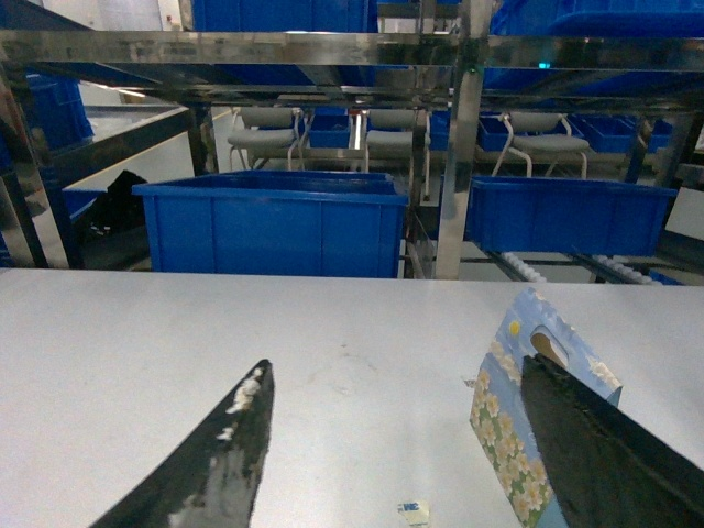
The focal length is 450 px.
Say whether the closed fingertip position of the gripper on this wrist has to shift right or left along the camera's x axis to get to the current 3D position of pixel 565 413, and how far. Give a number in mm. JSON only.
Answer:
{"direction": "right", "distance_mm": 30}

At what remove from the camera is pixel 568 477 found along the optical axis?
3.37 inches

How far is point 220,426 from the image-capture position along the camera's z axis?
0.247 feet

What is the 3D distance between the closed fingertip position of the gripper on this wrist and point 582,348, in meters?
0.25

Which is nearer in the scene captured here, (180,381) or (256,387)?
(256,387)

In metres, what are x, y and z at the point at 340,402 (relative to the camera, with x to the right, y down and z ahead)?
(-0.023, 0.137, 0.462)

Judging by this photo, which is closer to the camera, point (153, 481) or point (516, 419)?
point (153, 481)

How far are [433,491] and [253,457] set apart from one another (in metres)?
0.33

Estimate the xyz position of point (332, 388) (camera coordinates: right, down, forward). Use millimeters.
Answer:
(-32, 128, 479)

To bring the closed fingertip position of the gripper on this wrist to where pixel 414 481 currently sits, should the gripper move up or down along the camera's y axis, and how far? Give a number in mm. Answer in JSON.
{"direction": "down", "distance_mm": 157}

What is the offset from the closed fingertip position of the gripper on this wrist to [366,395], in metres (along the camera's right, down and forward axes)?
(-0.004, 0.110, 0.370)

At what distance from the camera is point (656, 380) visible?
19.46 inches

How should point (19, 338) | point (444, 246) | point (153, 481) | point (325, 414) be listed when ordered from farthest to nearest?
point (444, 246) > point (19, 338) > point (325, 414) > point (153, 481)

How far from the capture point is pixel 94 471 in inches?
14.99

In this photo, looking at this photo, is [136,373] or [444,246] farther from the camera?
[444,246]

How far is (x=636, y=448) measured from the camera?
0.231 feet

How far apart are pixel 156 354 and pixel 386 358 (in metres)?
0.27

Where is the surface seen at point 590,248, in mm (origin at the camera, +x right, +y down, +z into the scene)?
(556, -56, 1079)

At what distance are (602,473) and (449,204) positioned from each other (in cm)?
60.8

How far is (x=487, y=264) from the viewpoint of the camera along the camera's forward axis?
3.781 feet

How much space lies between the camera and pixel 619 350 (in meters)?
0.54

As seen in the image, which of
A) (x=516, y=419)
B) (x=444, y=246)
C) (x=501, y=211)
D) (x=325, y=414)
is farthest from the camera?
(x=501, y=211)

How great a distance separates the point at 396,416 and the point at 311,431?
0.09 meters

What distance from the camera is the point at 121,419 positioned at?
0.43 meters

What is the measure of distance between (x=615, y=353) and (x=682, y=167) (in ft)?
3.01

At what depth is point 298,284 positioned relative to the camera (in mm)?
680

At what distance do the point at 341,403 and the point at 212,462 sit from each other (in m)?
0.41
